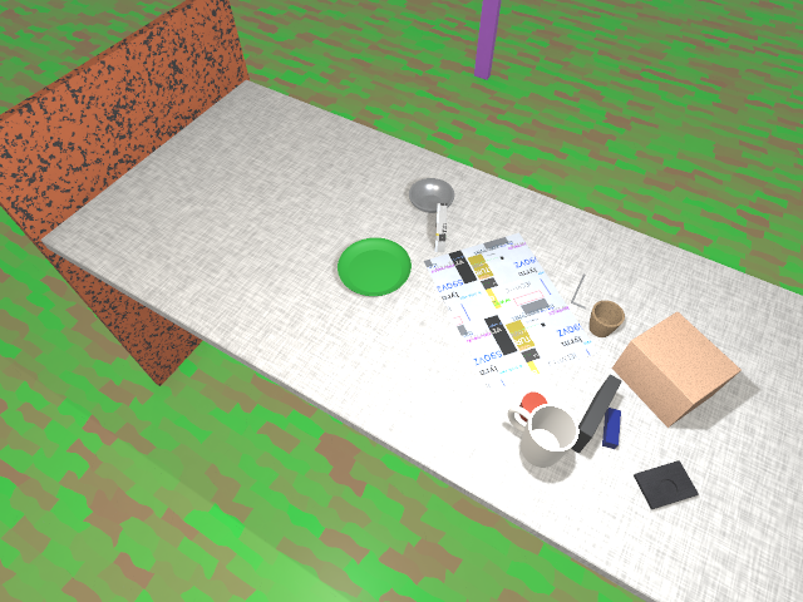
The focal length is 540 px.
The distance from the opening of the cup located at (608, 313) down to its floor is 4.0 centimetres.
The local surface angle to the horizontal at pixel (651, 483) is 0°.
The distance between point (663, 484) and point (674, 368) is 17.5 centimetres.
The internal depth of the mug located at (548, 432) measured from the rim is 8.1 centimetres.
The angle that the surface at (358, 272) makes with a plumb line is 90°.
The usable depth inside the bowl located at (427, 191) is 2.5 centimetres.
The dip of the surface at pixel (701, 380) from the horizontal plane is 0°.
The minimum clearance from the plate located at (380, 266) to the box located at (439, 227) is 5.7 centimetres.
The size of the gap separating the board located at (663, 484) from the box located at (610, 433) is 4.4 centimetres.
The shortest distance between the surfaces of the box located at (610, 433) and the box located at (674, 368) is 5.3 centimetres.
